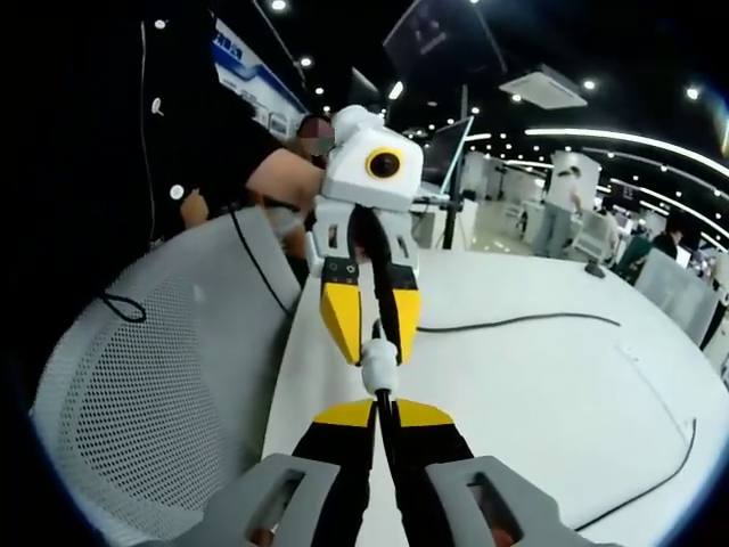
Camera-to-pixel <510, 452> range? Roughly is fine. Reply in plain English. Measured from the camera, pixel <510, 452> is 16 cm away.
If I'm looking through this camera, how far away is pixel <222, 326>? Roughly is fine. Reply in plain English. The camera's distance to pixel <222, 326> comes out to 22 cm.
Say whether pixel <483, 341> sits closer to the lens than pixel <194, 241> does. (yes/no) No.
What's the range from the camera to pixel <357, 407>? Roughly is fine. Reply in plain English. By my estimate, pixel <357, 407> is 10 cm from the camera.
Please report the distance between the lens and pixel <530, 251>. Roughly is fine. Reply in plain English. From the lens, pixel <530, 251> is about 302 cm away.
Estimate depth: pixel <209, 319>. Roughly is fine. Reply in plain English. The camera's distance to pixel <209, 319> comes out to 21 cm.
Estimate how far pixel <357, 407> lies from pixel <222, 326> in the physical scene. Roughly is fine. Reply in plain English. The real-world distance between pixel <222, 326> and pixel <357, 407> is approximately 20 cm.
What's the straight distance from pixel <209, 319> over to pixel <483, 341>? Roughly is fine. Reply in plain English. The direct distance between pixel <209, 319> and pixel <483, 341> works out to 35 cm.
